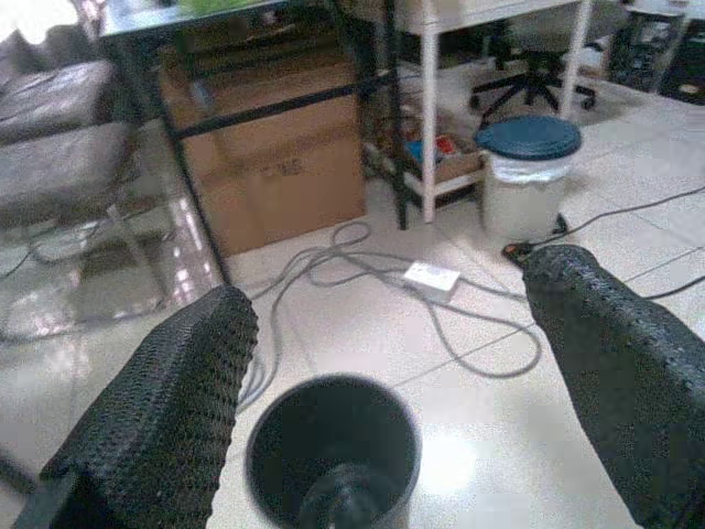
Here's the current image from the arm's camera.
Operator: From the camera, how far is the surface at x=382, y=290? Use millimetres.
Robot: The depth is 1144mm.
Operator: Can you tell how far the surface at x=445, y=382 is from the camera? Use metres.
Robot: Roughly 0.926m from the viewpoint.
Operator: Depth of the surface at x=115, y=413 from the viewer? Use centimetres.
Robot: Close to 6.0cm.
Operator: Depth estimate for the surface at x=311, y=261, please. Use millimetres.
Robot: That's 1260mm.
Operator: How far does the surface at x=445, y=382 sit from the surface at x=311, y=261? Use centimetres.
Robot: Close to 52.0cm.
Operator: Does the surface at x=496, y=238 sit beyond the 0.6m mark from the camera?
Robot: yes
